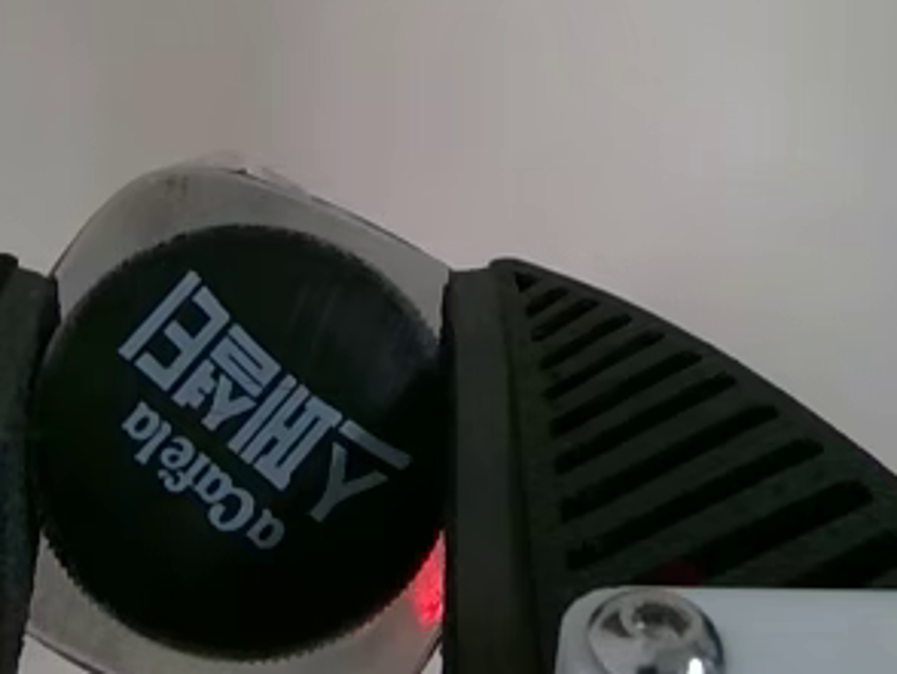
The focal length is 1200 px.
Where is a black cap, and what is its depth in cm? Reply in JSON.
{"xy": [236, 419], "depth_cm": 10.7}
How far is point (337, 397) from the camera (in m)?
0.109
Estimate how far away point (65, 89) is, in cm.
33.4
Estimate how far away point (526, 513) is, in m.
0.087
